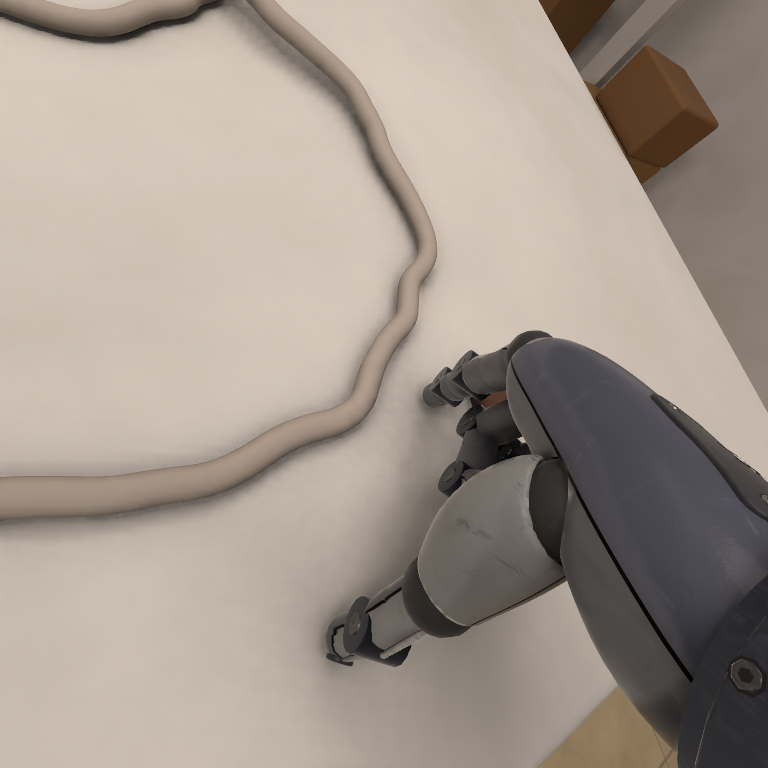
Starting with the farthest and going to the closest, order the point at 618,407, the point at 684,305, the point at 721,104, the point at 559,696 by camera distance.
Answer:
1. the point at 721,104
2. the point at 684,305
3. the point at 559,696
4. the point at 618,407

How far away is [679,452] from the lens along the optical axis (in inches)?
3.20

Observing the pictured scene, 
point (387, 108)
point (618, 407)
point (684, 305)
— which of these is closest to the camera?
point (618, 407)

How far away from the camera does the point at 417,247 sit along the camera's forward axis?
0.270 metres

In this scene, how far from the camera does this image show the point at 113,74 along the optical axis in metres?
0.206

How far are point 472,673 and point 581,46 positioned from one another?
117.56 inches

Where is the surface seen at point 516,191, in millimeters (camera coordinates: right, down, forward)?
(109, -159, 361)

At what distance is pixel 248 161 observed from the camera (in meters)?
0.228

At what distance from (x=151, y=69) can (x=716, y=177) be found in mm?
2403

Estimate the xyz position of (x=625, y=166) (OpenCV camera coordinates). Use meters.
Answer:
(0.287, -0.258, 0.520)

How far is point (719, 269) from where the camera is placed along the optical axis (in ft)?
6.331

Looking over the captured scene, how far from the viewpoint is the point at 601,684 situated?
21.5 cm

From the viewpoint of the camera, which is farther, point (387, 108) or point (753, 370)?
point (753, 370)

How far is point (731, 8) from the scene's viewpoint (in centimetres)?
178.6

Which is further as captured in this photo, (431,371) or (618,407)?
(431,371)

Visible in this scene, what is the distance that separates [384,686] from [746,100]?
2.532 meters

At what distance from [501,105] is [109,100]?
341mm

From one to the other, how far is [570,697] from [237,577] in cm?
16.6

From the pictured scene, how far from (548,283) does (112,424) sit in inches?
11.71

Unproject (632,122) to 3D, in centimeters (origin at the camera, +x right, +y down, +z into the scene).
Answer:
(92.3, -97.2, 162.9)

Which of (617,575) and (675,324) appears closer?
(617,575)

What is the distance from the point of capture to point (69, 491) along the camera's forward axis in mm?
129

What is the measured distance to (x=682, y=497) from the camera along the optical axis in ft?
0.239
